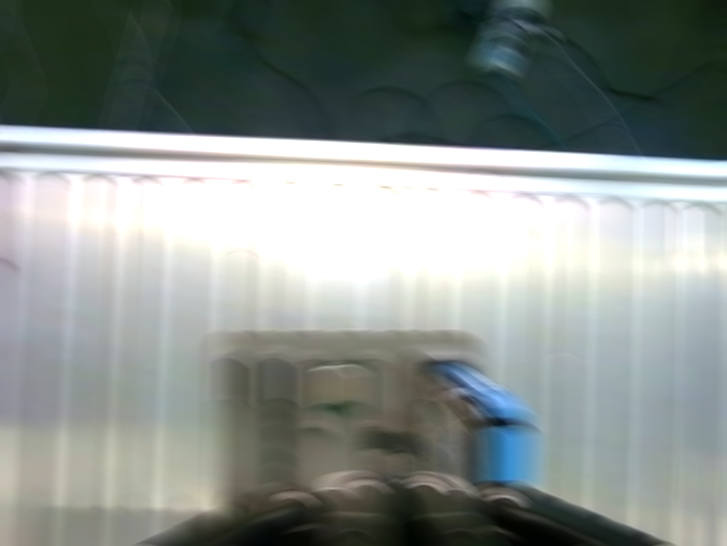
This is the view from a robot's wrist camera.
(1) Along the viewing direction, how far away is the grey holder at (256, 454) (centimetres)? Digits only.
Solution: 36.2
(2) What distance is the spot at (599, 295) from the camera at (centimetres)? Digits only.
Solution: 38.5
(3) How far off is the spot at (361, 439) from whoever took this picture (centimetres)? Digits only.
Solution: 36.5
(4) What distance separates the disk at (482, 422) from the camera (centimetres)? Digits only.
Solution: 22.2
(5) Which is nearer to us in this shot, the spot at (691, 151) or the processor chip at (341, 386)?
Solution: processor chip at (341, 386)
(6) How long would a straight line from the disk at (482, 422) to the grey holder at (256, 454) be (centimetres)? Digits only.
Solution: 21.3
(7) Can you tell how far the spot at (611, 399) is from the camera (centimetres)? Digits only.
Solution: 38.4
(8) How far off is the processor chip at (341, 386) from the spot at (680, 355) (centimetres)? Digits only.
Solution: 29.6
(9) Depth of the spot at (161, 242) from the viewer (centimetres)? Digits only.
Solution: 37.2
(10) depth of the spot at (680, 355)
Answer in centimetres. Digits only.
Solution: 38.7
